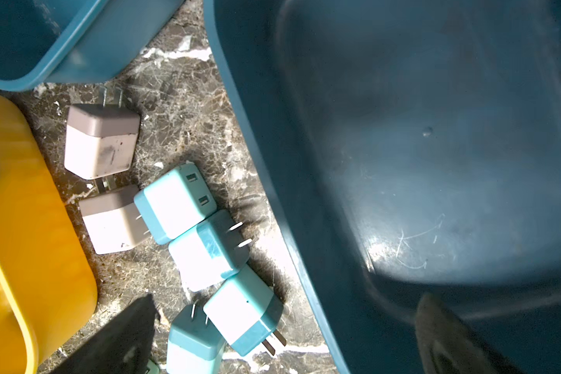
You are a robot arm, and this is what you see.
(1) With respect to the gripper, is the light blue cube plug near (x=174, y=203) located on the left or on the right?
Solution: Left.
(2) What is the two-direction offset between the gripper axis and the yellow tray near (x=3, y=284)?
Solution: 19.7cm to the left / 6.8cm down.
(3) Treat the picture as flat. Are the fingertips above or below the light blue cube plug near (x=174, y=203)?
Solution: Below.
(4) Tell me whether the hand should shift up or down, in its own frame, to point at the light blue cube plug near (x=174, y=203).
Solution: Down.
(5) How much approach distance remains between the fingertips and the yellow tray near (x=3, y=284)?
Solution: 6.3cm.
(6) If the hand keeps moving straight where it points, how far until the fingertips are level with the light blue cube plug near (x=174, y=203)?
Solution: 8.9cm.
